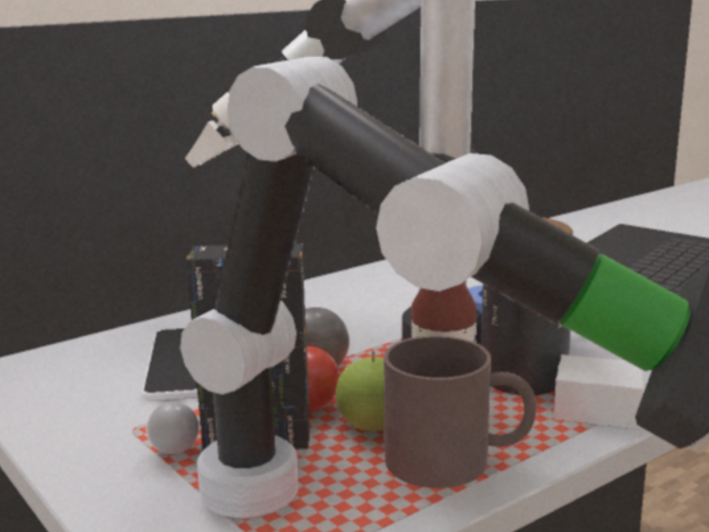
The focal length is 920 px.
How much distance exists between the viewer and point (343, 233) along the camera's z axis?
1.42 m

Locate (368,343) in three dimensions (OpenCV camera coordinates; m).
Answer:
(0.015, 0.082, 0.978)

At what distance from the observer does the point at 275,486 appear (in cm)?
67.1

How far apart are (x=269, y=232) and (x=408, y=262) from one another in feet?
0.55

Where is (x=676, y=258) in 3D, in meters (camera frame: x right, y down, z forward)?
(0.416, -0.009, 1.187)

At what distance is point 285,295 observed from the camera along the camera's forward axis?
0.72 metres

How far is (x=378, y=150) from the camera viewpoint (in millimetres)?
493

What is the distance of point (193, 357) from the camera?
65.0 centimetres

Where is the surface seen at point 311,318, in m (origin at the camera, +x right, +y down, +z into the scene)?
(-0.041, 0.050, 0.876)

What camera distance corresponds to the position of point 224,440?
0.67 meters

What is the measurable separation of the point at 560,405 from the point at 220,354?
323 millimetres

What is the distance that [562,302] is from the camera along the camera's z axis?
1.468 ft

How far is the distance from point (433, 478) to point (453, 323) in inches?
5.39

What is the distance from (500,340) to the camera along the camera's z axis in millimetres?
839

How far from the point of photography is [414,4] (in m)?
0.89

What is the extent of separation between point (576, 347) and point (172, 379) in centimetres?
41.2

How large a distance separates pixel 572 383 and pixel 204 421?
313 mm
